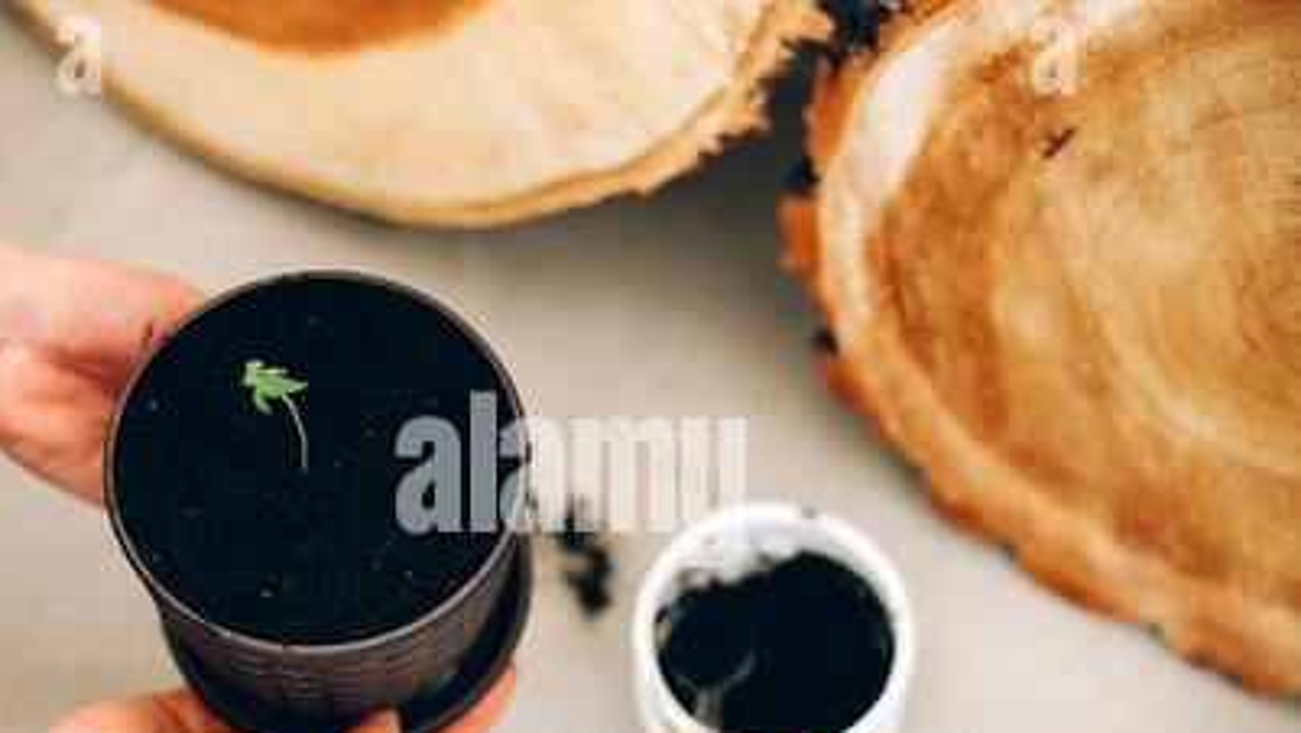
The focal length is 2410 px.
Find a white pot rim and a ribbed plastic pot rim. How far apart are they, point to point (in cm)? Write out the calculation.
White pot rim: pixel (841, 552), depth ≈ 106.6 cm
Ribbed plastic pot rim: pixel (332, 647), depth ≈ 84.3 cm
Gap across the image ≈ 20.5 cm
Depth gap = 106.6 − 84.3 = 22.3 cm
Distance = √(gap across the image² + depth gap²) = √(20.5² + 22.3²) = 30.3 cm
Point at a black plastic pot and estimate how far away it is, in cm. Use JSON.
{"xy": [361, 663], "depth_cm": 86.6}
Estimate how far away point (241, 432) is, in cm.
87.4
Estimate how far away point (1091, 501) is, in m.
1.08
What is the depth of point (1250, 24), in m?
0.88
